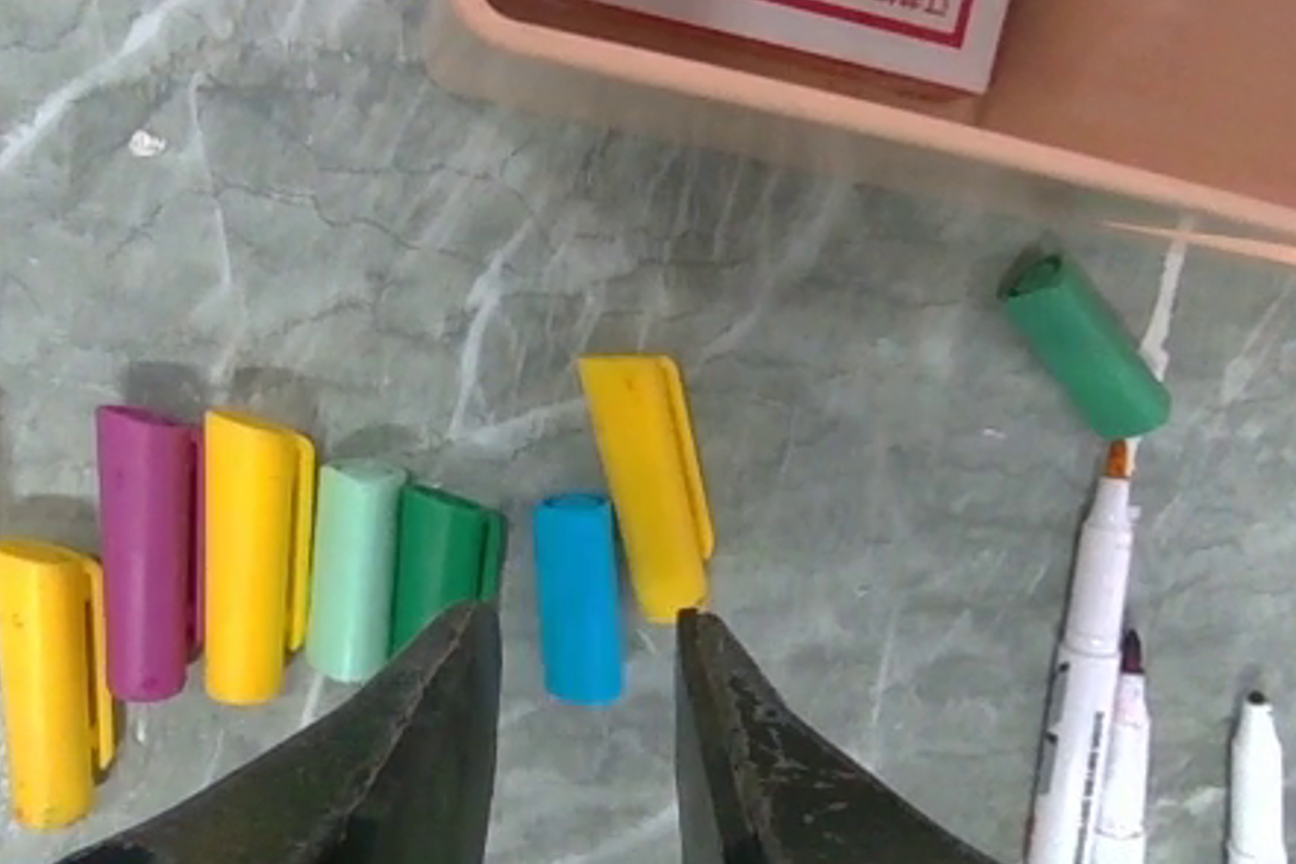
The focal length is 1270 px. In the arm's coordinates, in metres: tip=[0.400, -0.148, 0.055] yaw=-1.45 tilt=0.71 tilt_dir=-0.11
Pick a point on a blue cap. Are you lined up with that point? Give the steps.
Blue cap: pixel (568, 521)
Spot straight below the gripper: (548, 550)
Offset right in the picture ≈ 0.004 m
Offset up in the picture ≈ 0.005 m
Picture right, in the arm's axes = (cos(yaw), sin(yaw)) = (cos(-1.45), sin(-1.45)) = (0.121, -0.993)
Picture up, in the arm's axes = (-sin(yaw), cos(yaw)) = (0.993, 0.121)
Move = offset right × picture right + offset up × picture up = 0.004 × (0.121, -0.993) + 0.005 × (0.993, 0.121) = (0.005, -0.003) m
Goal = tip + move = (0.400, -0.148) + (0.005, -0.003) = (0.405, -0.151) m
Length of the move = √(0.005² + (-0.003)²) = 0.006 m
Lined up (within 0.02 m)? 0.006 < 0.02, so yes
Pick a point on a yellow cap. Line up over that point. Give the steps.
Yellow cap: pixel (42, 580)
Spot straight below the gripper: (548, 550)
Offset right in the picture ≈ -0.069 m
Offset up in the picture ≈ -0.001 m
Picture right, in the arm's axes = (cos(yaw), sin(yaw)) = (cos(-1.45), sin(-1.45)) = (0.121, -0.993)
Picture up, in the arm's axes = (-sin(yaw), cos(yaw)) = (0.993, 0.121)
Move = offset right × picture right + offset up × picture up = -0.069 × (0.121, -0.993) + (-0.001) × (0.993, 0.121) = (-0.009, 0.068) m
Goal = tip + move = (0.400, -0.148) + (-0.009, 0.068) = (0.391, -0.080) m
Length of the move = √((-0.009)² + 0.068²) = 0.069 m
Lined up already (within 0.02 m)? 0.069 ≥ 0.02, so no
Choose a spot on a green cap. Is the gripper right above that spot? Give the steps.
Green cap: pixel (1071, 330)
Spot straight below the gripper: (548, 550)
Offset right in the picture ≈ 0.079 m
Offset up in the picture ≈ 0.032 m
Picture right, in the arm's axes = (cos(yaw), sin(yaw)) = (cos(-1.45), sin(-1.45)) = (0.121, -0.993)
Picture up, in the arm's axes = (-sin(yaw), cos(yaw)) = (0.993, 0.121)
Move = offset right × picture right + offset up × picture up = 0.079 × (0.121, -0.993) + 0.032 × (0.993, 0.121) = (0.041, -0.075) m
Goal = tip + move = (0.400, -0.148) + (0.041, -0.075) = (0.441, -0.223) m
Length of the move = √(0.041² + (-0.075)²) = 0.085 m
Lined up (within 0.02 m)? 0.085 ≥ 0.02, so no
